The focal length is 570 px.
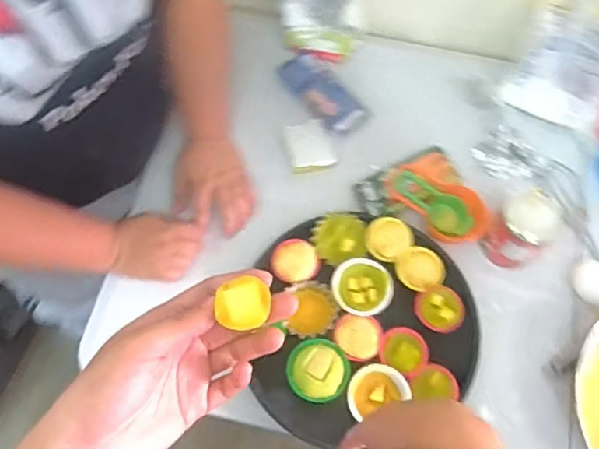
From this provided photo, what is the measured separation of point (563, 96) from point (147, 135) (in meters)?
0.544

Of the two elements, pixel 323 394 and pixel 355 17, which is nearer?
pixel 323 394

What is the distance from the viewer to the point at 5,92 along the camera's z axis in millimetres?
474

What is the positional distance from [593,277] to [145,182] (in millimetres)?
583

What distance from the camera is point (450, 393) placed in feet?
2.105

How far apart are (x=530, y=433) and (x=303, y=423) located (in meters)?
0.271

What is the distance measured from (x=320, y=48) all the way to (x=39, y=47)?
0.429 m

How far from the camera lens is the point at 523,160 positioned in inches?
29.30

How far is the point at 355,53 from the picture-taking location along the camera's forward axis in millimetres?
819

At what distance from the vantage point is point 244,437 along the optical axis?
1223mm

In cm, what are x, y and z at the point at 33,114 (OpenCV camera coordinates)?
(-23.9, -9.9, 50.9)

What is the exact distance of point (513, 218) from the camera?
65.6 cm

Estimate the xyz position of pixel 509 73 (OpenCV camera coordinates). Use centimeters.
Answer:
(28.5, -20.6, 76.2)

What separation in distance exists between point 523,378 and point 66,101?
595 mm

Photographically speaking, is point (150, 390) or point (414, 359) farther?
point (414, 359)

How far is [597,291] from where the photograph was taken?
26.93 inches

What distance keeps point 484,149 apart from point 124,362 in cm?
59.5

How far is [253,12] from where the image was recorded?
810 millimetres

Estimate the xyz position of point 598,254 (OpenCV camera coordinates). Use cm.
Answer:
(37.2, 3.7, 70.0)

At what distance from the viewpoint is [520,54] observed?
2.413 feet

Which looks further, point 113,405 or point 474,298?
point 474,298

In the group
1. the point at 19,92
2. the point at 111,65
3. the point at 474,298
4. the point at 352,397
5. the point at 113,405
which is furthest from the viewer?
the point at 474,298

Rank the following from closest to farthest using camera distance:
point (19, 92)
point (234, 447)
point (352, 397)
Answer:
point (19, 92), point (352, 397), point (234, 447)
